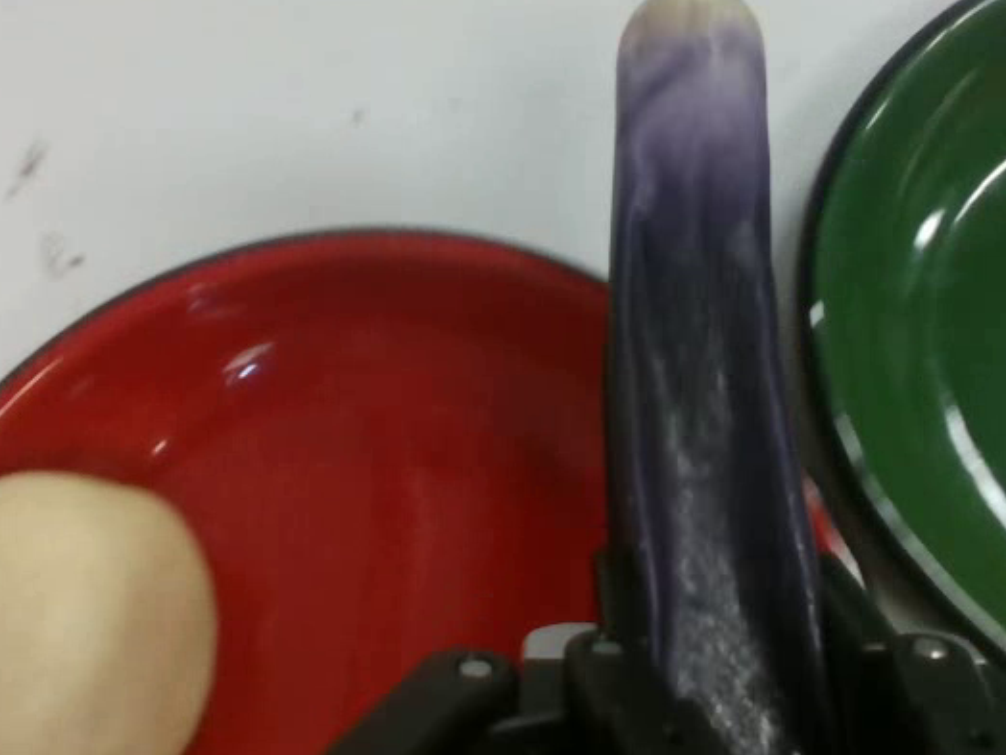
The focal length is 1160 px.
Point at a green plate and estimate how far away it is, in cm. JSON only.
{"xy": [987, 387], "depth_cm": 28.9}
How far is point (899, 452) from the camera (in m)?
0.273
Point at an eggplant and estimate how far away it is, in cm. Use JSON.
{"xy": [705, 444], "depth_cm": 17.0}
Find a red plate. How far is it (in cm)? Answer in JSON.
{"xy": [388, 463], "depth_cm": 30.6}
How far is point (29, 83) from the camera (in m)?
0.366
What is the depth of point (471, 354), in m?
0.305
